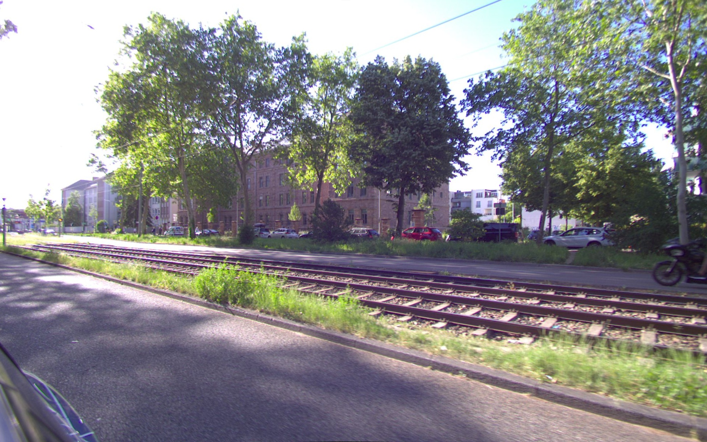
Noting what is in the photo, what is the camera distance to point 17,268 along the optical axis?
15.3 m

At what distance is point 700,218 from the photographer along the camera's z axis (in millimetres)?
15852

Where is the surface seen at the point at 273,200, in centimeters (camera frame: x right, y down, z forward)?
(-1446, -370, 7137)

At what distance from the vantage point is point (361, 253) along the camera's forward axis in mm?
22675

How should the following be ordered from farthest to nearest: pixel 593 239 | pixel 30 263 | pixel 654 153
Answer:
pixel 654 153 → pixel 593 239 → pixel 30 263

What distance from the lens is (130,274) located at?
33.4 ft

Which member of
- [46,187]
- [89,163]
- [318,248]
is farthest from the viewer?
[89,163]

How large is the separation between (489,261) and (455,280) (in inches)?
280

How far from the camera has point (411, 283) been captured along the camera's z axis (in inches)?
443

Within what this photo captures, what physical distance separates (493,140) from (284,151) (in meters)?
19.0

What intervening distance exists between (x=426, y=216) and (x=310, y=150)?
18.5 meters

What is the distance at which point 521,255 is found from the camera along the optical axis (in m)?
17.2

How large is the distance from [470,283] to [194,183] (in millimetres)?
39843

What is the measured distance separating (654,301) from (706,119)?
53.8 ft

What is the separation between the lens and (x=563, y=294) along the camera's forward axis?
8893 mm

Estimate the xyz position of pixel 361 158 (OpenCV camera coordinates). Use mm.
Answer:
(1140, -4907, 30556)

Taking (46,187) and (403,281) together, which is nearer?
(403,281)

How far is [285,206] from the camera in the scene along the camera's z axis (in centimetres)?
6931

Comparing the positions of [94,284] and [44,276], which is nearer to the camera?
[94,284]

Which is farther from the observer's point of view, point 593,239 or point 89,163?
point 89,163

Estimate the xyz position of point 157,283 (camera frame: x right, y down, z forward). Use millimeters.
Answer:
(-4961, 1604, 9571)

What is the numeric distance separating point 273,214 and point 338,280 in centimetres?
6142

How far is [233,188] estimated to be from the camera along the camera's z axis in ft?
133
